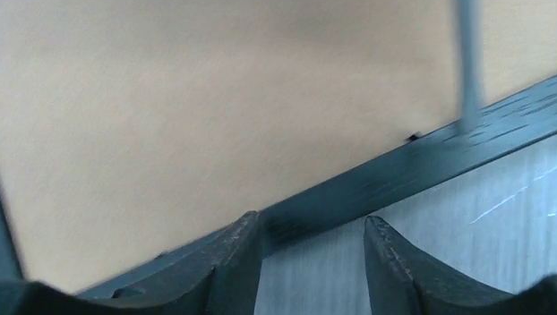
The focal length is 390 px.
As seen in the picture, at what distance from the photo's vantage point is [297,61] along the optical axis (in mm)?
159

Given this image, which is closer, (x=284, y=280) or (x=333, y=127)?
(x=333, y=127)

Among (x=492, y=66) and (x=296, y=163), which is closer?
(x=492, y=66)

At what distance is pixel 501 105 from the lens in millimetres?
130

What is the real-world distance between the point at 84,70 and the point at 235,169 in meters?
0.103

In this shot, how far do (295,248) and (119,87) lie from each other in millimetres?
117

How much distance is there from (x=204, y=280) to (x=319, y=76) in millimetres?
97

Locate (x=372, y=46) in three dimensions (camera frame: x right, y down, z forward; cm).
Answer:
(3.6, -4.2, 14.6)

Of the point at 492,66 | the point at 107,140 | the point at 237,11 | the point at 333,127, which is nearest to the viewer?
the point at 492,66

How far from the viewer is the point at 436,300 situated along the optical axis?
6.6 cm

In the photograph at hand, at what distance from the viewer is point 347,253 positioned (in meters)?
0.166

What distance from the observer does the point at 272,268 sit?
0.179 metres

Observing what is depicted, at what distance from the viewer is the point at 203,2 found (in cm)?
18.0

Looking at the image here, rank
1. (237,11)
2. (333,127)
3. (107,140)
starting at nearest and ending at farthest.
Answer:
1. (333,127)
2. (237,11)
3. (107,140)

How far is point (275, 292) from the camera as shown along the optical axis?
7.02 inches

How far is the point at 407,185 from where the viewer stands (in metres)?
0.142

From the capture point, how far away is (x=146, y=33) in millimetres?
194

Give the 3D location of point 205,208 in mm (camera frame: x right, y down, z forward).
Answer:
(-32, 23, 177)

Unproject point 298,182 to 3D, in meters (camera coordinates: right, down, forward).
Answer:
(0.009, 0.010, 0.159)

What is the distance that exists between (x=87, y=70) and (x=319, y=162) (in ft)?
0.441

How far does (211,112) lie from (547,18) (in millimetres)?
134

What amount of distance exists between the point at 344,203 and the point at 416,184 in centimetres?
2.9

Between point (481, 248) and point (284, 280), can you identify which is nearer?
point (481, 248)
